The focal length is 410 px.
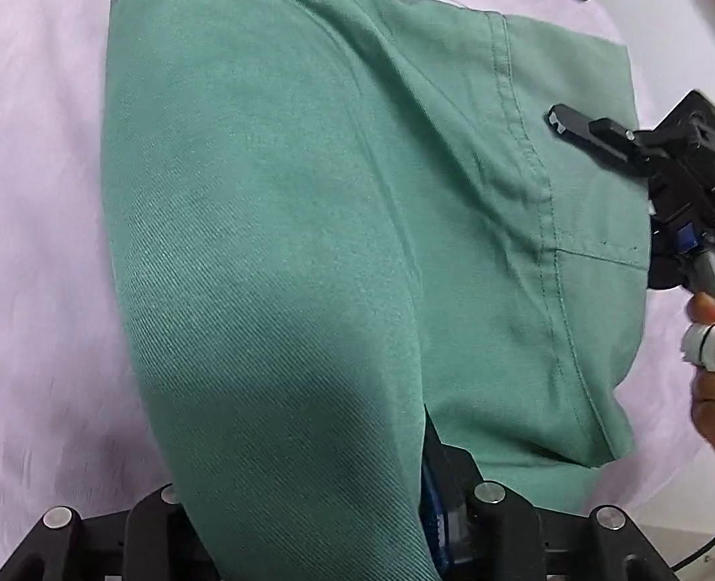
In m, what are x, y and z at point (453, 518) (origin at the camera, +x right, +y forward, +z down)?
(0.019, 0.068, 0.043)

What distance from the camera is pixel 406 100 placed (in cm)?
19.5

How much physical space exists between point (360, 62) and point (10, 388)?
22.7 centimetres

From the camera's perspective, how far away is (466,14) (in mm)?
226

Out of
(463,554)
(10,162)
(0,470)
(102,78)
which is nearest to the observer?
(463,554)

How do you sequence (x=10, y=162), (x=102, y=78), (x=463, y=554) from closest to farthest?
(x=463, y=554) → (x=10, y=162) → (x=102, y=78)

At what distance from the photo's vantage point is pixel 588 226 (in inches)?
8.73

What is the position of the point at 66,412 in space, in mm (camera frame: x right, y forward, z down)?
(-126, 140, 52)

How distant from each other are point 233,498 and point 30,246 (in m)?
0.161

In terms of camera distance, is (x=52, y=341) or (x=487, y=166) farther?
(x=487, y=166)

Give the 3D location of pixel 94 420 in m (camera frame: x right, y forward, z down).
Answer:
(-0.114, 0.145, 0.055)

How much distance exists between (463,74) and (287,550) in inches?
9.88

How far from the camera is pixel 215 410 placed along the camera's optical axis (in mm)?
67

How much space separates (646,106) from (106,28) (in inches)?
25.72

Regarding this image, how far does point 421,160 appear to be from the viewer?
0.636ft

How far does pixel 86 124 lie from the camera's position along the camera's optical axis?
0.536ft

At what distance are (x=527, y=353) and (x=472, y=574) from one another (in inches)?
5.97

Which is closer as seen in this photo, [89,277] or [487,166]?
[89,277]

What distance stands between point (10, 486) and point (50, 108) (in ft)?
0.612

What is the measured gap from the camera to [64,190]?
0.508 ft

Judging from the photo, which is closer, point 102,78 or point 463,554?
point 463,554

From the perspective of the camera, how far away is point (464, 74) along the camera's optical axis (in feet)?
0.727

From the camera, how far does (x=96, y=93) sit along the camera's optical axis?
166mm
